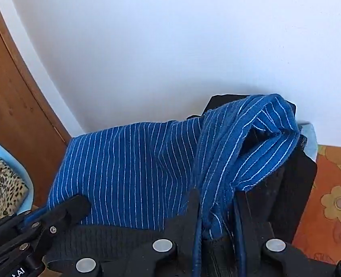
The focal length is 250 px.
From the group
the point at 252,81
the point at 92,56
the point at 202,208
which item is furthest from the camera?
the point at 92,56

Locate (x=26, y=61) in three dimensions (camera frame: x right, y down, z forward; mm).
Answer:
(-954, -479, 1361)

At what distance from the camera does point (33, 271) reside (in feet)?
0.387

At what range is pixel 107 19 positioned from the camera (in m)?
0.609

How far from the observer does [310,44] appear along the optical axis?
0.985 feet

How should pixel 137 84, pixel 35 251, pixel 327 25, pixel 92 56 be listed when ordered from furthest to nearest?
pixel 92 56
pixel 137 84
pixel 327 25
pixel 35 251

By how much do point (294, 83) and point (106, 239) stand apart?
0.361m

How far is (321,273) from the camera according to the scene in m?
0.058

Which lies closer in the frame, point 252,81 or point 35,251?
point 35,251

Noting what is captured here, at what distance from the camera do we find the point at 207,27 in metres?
0.414

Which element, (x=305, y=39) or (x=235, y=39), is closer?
(x=305, y=39)

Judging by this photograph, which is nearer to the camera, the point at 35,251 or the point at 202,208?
the point at 202,208

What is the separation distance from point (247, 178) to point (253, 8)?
0.320m

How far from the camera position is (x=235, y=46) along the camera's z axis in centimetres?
40.0

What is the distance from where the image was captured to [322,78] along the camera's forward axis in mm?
321

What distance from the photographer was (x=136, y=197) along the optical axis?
0.537 feet

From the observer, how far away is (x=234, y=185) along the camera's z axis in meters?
0.106

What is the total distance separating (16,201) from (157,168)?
71.8 cm

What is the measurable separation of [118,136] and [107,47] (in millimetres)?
603

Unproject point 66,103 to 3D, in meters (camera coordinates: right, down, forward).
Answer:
(-0.701, -0.224, 1.547)

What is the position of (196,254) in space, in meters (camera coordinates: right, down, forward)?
(0.007, 0.038, 0.075)

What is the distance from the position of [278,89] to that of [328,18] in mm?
162

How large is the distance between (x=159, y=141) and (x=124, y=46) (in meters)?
0.540
